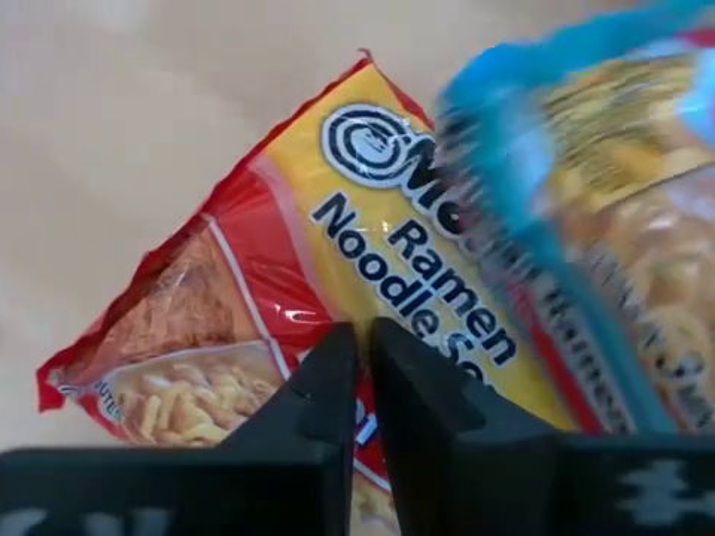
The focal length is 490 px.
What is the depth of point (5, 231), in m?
0.134
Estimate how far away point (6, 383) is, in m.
0.132
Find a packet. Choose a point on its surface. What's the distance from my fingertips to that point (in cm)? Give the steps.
Where the fingertips would meet: at (363, 351), depth ≈ 10.9 cm
Packet: at (321, 240), depth ≈ 10.4 cm
Forward = object depth − fingertip depth = 10.4 − 10.9 = -0.5 cm
Right of the fingertips ≈ -0.9 cm
Down from the fingertips ≈ -2.5 cm
Straight-line distance = √(forward² + right² + down²) = √((-0.5)² + (-0.9)² + (-2.5)²) = 2.7 cm
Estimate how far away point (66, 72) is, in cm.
13.8
